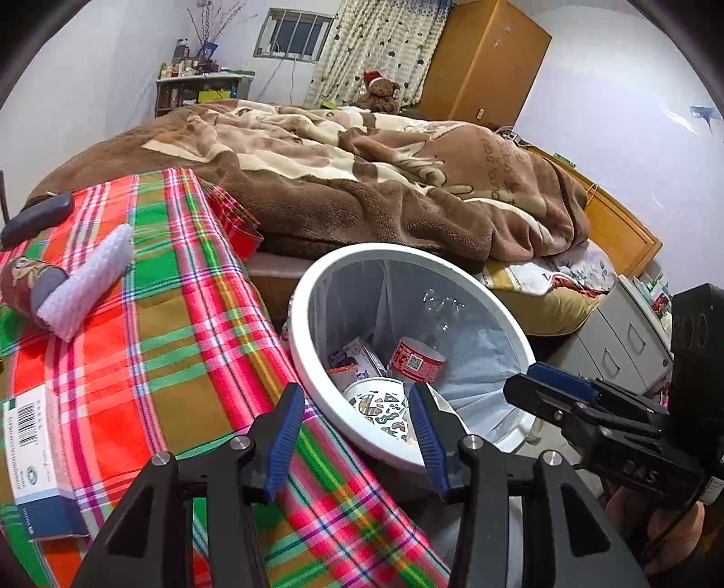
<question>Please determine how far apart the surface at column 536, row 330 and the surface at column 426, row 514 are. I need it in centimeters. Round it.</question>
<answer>about 80 centimeters</answer>
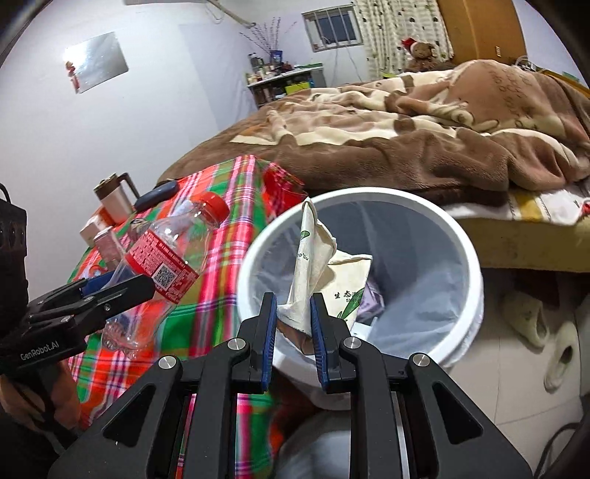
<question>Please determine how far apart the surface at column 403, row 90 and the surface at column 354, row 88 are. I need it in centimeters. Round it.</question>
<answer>about 32 centimeters</answer>
